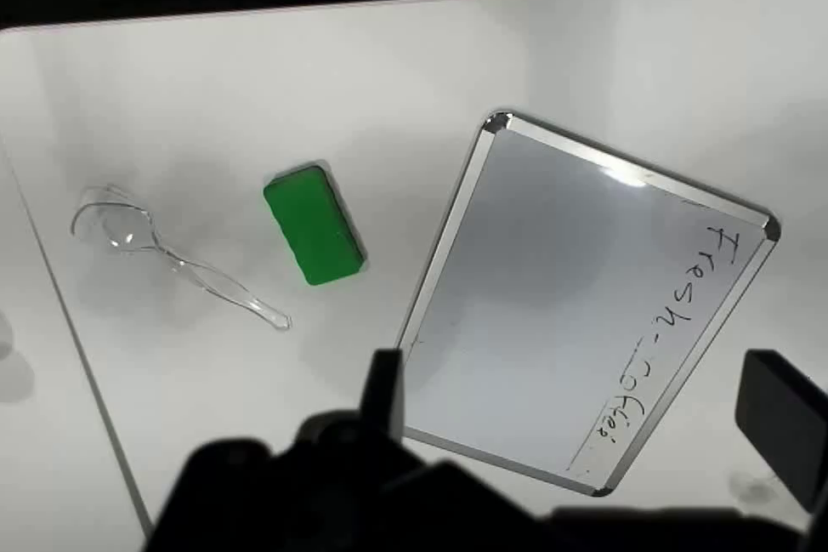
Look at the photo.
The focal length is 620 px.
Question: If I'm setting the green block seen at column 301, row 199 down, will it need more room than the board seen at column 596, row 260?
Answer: no

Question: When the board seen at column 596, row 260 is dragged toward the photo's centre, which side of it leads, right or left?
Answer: left

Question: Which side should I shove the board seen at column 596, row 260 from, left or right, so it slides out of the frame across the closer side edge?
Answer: left

